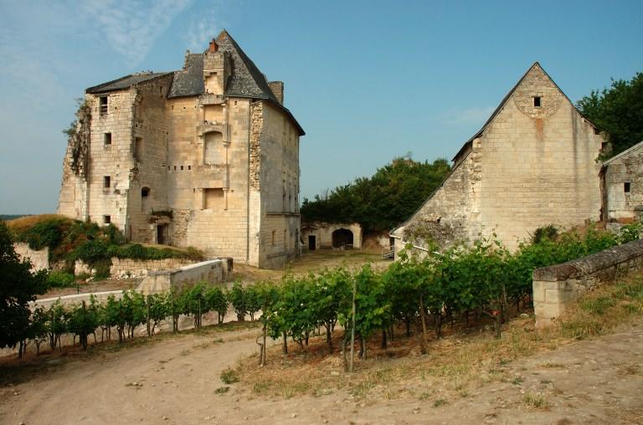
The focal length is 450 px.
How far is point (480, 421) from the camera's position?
458 cm

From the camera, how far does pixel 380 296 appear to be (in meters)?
8.05

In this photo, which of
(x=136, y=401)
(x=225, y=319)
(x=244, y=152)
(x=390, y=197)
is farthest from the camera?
(x=390, y=197)

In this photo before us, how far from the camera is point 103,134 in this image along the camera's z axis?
80.5ft

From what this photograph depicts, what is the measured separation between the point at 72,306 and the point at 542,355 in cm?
1243

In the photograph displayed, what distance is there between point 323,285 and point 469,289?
2.77 meters

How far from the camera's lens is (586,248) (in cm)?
1062

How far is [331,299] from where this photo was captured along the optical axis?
8.19 meters

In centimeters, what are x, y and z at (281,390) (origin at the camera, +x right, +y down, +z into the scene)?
(-62, 276, 696)

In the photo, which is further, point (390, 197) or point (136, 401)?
point (390, 197)

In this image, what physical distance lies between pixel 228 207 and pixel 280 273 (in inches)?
186

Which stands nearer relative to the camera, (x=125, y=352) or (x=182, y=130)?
(x=125, y=352)

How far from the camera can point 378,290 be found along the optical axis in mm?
7867

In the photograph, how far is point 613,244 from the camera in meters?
11.1

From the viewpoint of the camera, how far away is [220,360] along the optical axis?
31.7 feet

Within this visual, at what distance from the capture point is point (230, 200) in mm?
25031

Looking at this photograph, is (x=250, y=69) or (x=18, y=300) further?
(x=250, y=69)

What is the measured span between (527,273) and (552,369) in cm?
430

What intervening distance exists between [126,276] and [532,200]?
18.3 metres

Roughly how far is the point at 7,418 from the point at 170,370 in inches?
112

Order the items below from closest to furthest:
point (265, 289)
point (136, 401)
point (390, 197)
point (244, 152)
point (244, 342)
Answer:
point (136, 401)
point (265, 289)
point (244, 342)
point (244, 152)
point (390, 197)

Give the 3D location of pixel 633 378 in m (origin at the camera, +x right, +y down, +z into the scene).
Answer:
(3.53, 1.88, 5.08)

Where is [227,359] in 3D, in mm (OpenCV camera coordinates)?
(-2049, 3196, 9758)
